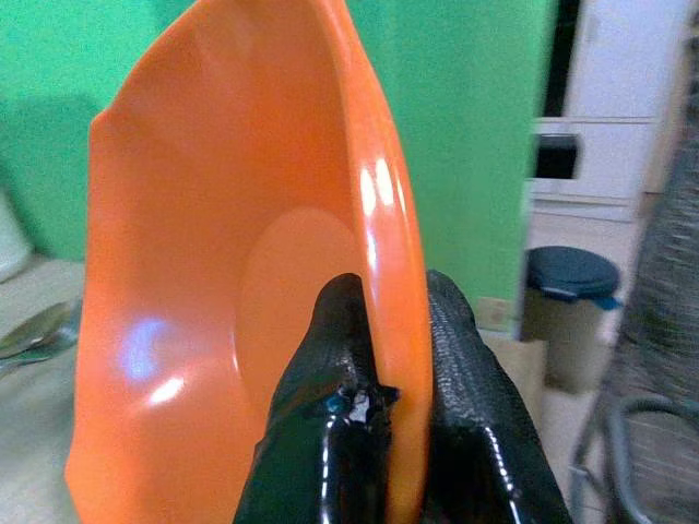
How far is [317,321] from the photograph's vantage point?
7.4cm

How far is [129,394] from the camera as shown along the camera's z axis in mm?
197

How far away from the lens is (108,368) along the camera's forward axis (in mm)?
200

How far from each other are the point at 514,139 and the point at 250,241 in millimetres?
159

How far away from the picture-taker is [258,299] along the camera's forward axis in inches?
7.05

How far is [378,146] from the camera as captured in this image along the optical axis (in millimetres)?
61

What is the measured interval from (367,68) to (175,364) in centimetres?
17.4

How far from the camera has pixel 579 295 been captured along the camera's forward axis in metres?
0.947

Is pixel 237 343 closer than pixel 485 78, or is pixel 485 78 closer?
pixel 237 343

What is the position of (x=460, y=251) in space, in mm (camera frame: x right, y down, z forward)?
(74, -5, 294)

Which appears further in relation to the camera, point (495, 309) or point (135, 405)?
point (495, 309)

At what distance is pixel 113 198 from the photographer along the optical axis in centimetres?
19.9

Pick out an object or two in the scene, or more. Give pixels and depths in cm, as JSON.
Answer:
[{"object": "dark bin", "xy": [573, 296], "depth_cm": 94.7}]

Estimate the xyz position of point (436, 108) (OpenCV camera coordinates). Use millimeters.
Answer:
(50, -87, 254)

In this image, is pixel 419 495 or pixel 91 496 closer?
pixel 419 495

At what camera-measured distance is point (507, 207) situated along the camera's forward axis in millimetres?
266

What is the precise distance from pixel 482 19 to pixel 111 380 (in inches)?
9.87

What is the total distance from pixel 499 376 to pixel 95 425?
0.194 metres
